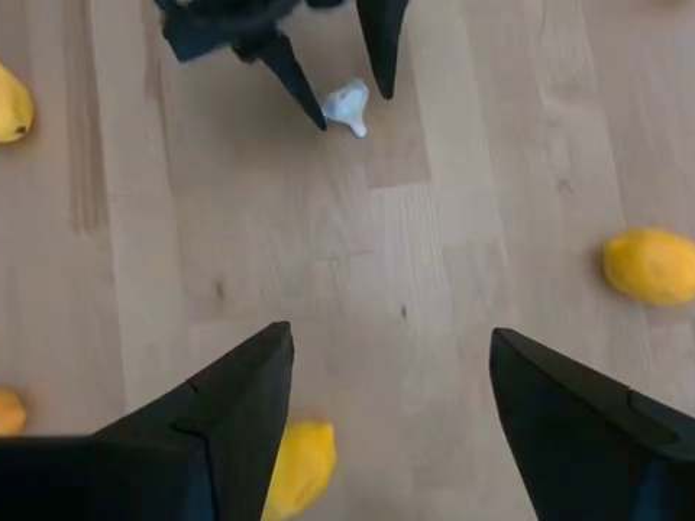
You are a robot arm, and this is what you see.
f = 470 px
**From this vantage point, how far off is pixel (478, 349)? In cm, please.**
approximately 33.0 cm

**camera to pixel (687, 185) distance pls
In cm, please.**
approximately 34.8 cm

**Give me the depth of pixel (684, 225). In cm, please.**
approximately 34.4 cm

